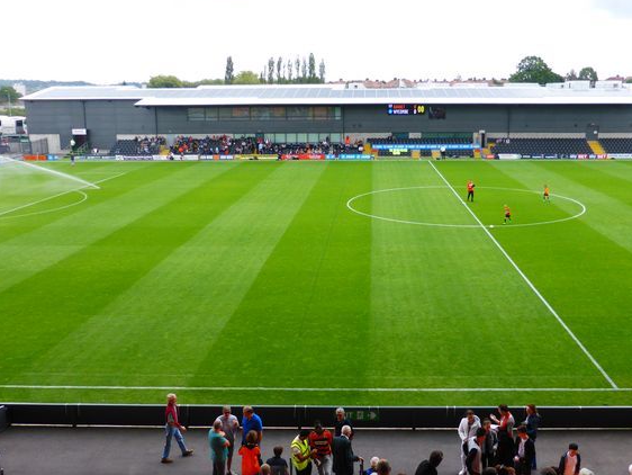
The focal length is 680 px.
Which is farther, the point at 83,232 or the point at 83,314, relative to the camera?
the point at 83,232

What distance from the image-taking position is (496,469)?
10660 millimetres

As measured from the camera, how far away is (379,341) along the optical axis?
22.4 m

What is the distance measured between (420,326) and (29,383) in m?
12.3

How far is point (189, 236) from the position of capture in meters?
37.8

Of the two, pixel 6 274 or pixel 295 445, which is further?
pixel 6 274

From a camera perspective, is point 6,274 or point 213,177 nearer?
point 6,274

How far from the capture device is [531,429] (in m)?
14.7

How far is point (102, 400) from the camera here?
19138 mm

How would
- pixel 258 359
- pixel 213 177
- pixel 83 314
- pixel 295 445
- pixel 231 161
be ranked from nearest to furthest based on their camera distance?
1. pixel 295 445
2. pixel 258 359
3. pixel 83 314
4. pixel 213 177
5. pixel 231 161

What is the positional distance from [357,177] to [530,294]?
37.2 metres

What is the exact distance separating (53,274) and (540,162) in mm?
56887

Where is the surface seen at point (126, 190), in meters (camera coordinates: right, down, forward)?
(-15.39, -3.82, 56.01)

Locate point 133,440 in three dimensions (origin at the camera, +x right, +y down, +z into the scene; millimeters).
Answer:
(-4426, 4931, 16872)

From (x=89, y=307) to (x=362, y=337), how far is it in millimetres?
10731

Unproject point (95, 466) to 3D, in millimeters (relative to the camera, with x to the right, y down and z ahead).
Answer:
(-4937, 5126, 15624)

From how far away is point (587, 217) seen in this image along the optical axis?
41.0 m

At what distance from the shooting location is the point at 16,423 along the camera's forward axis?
17.9 meters

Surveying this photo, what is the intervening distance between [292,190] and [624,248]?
1097 inches

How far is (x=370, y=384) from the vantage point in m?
19.4

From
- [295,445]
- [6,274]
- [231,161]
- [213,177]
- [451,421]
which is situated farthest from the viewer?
[231,161]

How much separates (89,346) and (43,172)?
52.9 metres

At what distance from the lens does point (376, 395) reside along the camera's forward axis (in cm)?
1881
